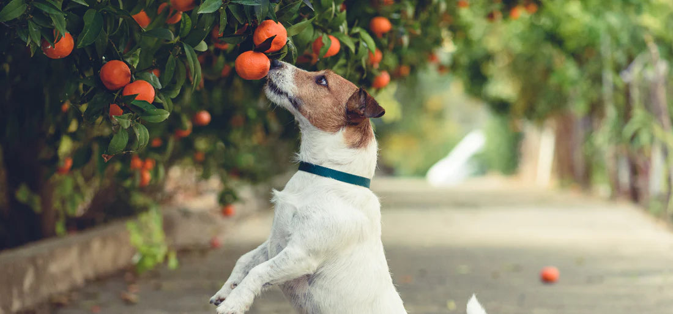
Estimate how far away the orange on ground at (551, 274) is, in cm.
756.2
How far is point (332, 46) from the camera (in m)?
3.709
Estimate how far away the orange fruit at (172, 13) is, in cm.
363.1
